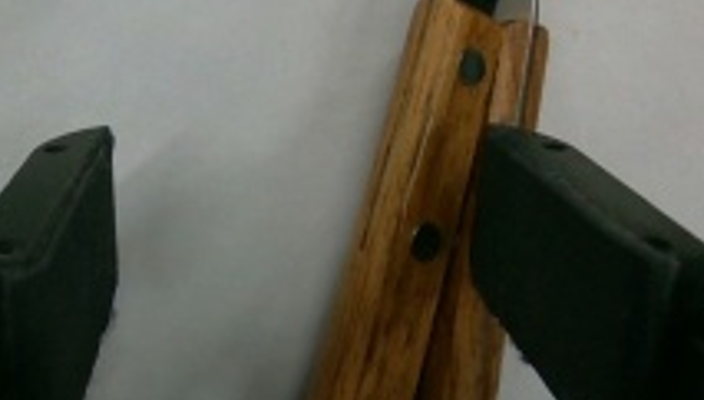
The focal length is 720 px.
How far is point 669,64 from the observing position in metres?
0.139

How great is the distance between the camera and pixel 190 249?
118mm

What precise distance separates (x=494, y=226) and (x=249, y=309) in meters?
0.045

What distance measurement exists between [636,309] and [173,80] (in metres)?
0.078

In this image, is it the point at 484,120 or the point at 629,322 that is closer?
the point at 629,322

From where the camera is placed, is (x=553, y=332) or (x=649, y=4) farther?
(x=649, y=4)

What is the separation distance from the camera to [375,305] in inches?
4.33

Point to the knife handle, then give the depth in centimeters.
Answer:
[414, 229], 9.9 centimeters

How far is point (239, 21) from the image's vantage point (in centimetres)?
12.1

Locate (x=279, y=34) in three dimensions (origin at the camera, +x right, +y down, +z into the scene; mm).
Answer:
(-13, -29, 123)

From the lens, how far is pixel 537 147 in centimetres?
9.3

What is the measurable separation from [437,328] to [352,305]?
0.013 metres

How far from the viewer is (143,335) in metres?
0.116

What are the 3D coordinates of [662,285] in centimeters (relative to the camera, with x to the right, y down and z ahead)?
(2.7, 0.7, 7.1)

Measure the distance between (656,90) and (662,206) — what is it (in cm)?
2.1

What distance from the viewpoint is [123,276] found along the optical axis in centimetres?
11.5

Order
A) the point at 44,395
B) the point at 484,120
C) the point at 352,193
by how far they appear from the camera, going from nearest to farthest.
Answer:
1. the point at 44,395
2. the point at 484,120
3. the point at 352,193

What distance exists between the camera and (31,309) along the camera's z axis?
0.063m
